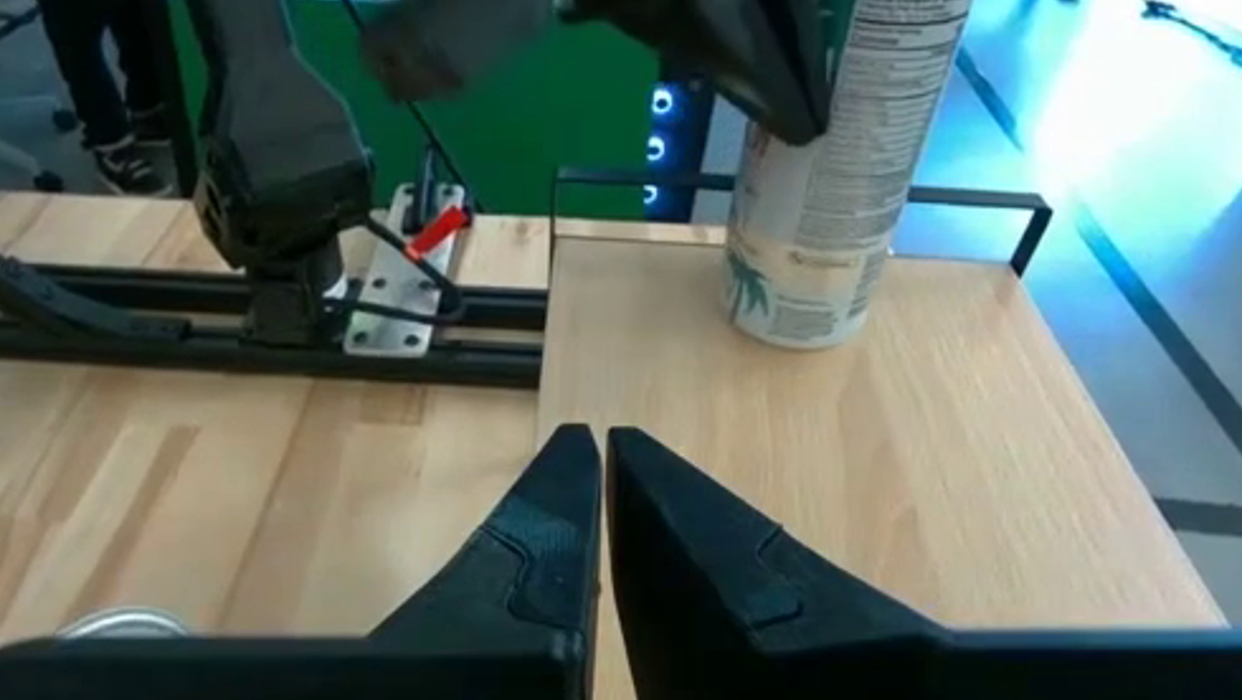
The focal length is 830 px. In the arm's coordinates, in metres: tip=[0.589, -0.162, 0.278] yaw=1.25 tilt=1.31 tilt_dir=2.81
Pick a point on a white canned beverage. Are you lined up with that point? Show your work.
White canned beverage: at (822, 194)
Where the gripper would land if it went straight down: below the picture
Offset right in the picture ≈ 0.083 m
Offset up in the picture ≈ 0.166 m
Picture right, in the arm's axes = (cos(yaw), sin(yaw)) = (cos(1.25), sin(1.25)) = (0.315, 0.949)
Picture up, in the arm's axes = (-sin(yaw), cos(yaw)) = (-0.949, 0.315)
Move = offset right * picture right + offset up * picture up = 0.083 * (0.315, 0.949) + 0.166 * (-0.949, 0.315) = (-0.131, 0.131) m
Goal = tip + move = (0.589, -0.162) + (-0.131, 0.131) = (0.458, -0.031) m
Length of the move = sqrt((-0.131)^2 + 0.131^2) = 0.185 m
Lined up (within 0.02 m)? 0.185 >= 0.02, so no
